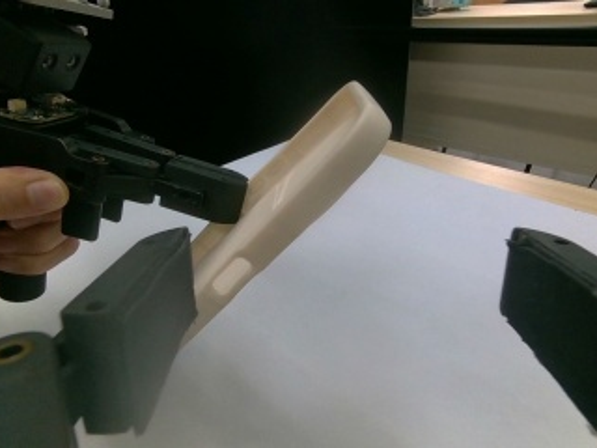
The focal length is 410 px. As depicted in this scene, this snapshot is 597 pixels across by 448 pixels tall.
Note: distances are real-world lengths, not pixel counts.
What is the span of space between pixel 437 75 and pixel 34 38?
1.624 metres

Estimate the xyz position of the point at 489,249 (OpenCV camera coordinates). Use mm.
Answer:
(162, 21, 337)

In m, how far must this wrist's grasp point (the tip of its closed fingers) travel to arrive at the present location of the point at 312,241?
0.267

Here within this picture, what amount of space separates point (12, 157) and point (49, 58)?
4.8 centimetres

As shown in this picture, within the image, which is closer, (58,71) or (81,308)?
(81,308)

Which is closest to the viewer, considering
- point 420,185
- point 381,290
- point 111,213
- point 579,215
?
point 111,213

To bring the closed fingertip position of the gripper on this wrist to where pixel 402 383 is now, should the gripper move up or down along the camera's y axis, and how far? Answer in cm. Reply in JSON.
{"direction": "down", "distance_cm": 8.7}

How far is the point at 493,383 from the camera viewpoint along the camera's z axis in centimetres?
22.8

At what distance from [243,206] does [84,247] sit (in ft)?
0.932

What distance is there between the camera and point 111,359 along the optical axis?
64 millimetres

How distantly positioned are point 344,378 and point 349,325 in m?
0.044

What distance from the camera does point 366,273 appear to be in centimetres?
32.9

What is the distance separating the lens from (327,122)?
0.189m

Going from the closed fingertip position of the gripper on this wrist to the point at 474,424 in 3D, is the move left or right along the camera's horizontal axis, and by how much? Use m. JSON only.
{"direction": "right", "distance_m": 0.080}

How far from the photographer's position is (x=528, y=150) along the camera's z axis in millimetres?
1426

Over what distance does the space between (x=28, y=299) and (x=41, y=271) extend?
25 mm

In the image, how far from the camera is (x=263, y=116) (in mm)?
1536

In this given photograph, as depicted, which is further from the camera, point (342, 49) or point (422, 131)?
point (422, 131)

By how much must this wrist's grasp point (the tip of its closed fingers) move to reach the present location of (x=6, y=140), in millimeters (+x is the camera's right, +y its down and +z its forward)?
(-133, -41, 59)

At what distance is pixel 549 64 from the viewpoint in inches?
49.87

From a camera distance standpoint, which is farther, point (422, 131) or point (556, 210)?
point (422, 131)

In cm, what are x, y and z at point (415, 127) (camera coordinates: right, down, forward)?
(51.0, -42.0, 175.3)

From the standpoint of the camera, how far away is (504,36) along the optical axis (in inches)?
39.66

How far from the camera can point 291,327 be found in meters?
0.287

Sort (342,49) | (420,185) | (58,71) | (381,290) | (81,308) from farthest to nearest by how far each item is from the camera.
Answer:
1. (342,49)
2. (420,185)
3. (381,290)
4. (58,71)
5. (81,308)

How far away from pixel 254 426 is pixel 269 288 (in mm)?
119

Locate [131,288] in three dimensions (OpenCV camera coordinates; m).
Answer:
(-0.029, 0.011, 0.071)
